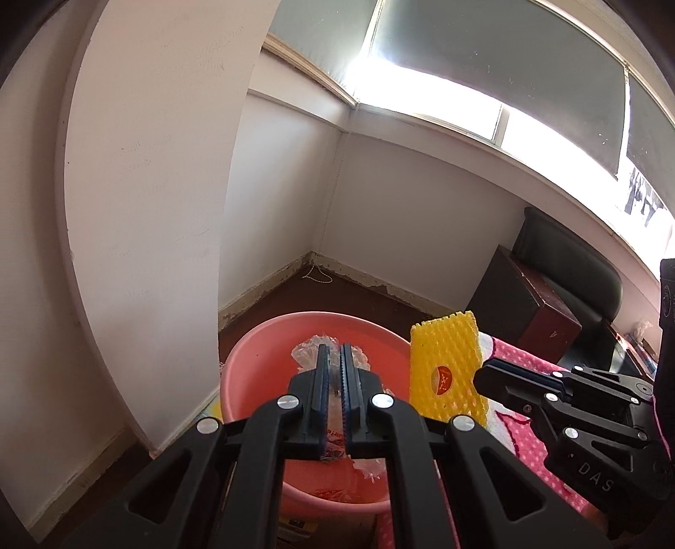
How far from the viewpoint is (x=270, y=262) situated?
3.774ft

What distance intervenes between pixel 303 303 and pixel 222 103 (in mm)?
1016

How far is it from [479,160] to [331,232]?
90.5 cm

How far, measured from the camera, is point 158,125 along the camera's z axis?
0.689 feet

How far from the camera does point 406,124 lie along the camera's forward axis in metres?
1.055

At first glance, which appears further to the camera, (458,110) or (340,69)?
(458,110)

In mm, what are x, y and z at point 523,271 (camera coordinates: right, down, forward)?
(712, -60, 799)

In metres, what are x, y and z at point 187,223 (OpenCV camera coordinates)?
(-0.223, -0.095, 0.337)

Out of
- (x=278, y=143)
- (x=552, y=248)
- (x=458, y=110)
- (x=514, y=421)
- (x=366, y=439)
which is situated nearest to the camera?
(x=366, y=439)

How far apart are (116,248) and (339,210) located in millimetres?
1262

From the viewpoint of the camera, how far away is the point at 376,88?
1089 millimetres

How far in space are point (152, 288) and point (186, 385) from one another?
0.871 ft

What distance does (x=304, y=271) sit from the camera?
4.868 feet

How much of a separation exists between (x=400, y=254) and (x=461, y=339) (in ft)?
4.238

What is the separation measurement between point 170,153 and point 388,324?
1.177 m

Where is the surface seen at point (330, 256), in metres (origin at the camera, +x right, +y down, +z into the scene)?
(-0.029, -0.184, 1.543)

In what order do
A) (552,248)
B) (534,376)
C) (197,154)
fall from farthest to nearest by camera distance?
1. (552,248)
2. (197,154)
3. (534,376)

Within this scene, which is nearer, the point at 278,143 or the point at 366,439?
the point at 366,439

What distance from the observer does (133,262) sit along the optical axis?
0.266 m

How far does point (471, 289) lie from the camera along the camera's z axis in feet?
4.340

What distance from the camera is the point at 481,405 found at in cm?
12.5

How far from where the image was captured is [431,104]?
1.040 metres

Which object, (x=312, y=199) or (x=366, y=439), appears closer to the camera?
(x=366, y=439)
